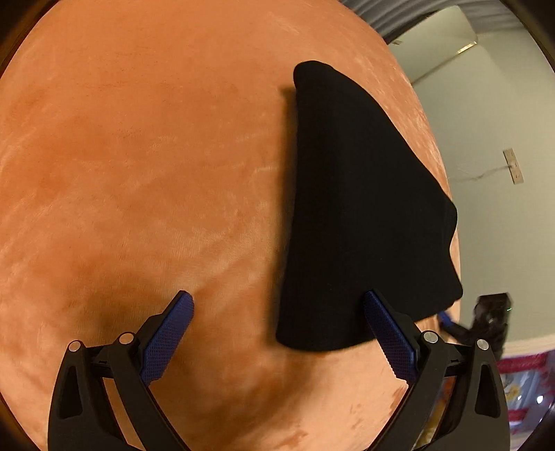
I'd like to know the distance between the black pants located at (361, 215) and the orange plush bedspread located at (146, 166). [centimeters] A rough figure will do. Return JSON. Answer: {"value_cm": 14}
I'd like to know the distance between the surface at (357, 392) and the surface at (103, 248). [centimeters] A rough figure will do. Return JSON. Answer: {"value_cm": 24}
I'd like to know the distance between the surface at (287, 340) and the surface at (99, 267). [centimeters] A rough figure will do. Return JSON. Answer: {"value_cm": 12}
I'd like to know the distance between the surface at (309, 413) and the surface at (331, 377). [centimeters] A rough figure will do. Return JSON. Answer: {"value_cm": 4}
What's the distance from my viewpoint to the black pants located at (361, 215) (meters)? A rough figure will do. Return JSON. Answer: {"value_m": 0.14}
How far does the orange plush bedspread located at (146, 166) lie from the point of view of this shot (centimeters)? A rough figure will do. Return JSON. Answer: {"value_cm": 10}
